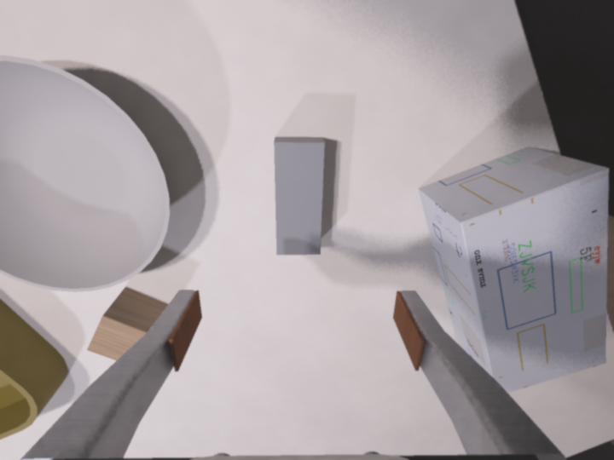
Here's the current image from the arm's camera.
Operator: Say the depth of the block near (x=298, y=194). Use centimetres. Round it.
Robot: about 25 cm
Operator: How far into the scene is the cube near (x=125, y=323), counting from the camera? Use centimetres. Round it.
Robot: about 27 cm
Operator: At what distance from the camera does the bowl near (x=73, y=183) appear? Use centimetres. Round it.
Robot: about 26 cm
Operator: How far does the camera sit from the box near (x=524, y=263)? Use centimetres. Round it.
Robot: about 23 cm
